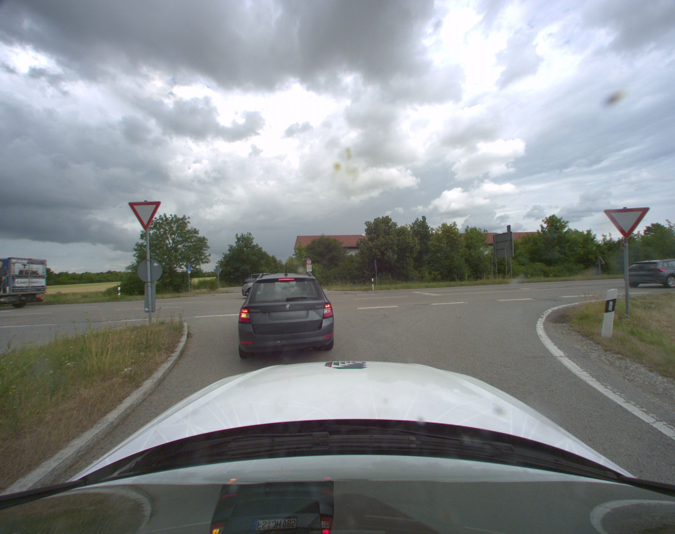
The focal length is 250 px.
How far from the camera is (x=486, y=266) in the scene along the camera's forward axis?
30182 millimetres

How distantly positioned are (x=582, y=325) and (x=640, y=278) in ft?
42.9

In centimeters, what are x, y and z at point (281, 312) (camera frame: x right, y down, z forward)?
(-94, 71, 390)

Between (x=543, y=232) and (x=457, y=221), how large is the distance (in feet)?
47.1

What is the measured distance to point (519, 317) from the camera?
280 inches

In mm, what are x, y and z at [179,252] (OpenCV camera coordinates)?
(-17380, -1334, 27029)

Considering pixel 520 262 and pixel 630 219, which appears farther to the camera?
pixel 520 262

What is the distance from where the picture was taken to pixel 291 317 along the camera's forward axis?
3.91 m

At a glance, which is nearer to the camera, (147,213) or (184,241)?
(147,213)

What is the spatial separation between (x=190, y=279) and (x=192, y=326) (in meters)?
23.9

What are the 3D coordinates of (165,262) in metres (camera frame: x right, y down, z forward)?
(-17.60, -0.24, 25.16)

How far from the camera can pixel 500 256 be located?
2571 centimetres

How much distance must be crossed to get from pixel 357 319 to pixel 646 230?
6374 cm

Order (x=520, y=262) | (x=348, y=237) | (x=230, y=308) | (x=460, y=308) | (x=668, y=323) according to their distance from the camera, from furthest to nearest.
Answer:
(x=348, y=237) → (x=520, y=262) → (x=230, y=308) → (x=460, y=308) → (x=668, y=323)

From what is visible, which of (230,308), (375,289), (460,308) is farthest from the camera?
(375,289)

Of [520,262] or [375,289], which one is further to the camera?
[520,262]

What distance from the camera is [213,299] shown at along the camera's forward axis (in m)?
17.8

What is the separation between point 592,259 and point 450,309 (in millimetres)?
38120

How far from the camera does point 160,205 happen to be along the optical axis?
650 centimetres

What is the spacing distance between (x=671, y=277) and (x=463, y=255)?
804 inches

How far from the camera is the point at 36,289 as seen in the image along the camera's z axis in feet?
51.7

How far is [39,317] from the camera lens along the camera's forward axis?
10.5m

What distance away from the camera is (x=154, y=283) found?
27.8m
